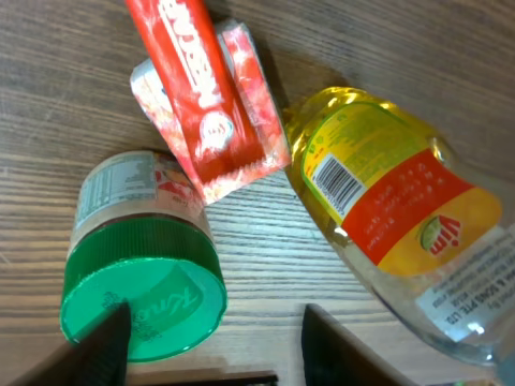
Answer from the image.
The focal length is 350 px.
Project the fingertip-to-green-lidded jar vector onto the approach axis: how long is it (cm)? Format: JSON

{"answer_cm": 2.9}

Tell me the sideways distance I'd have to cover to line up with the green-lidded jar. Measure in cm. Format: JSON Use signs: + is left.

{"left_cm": 2.5}

